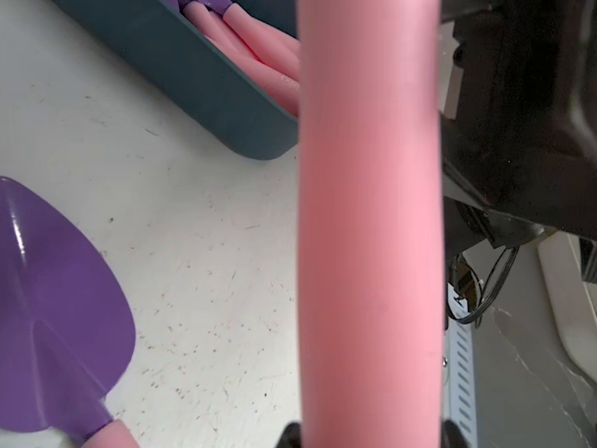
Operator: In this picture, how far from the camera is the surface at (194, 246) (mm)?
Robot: Approx. 292 mm.
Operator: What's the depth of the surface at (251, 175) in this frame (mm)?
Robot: Approx. 355 mm.
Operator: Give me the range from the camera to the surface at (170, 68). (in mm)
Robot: Approx. 305 mm.
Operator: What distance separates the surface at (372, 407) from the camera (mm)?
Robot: Approx. 62 mm.
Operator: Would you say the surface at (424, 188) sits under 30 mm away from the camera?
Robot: No.
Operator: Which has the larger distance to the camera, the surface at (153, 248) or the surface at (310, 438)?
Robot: The surface at (153, 248).
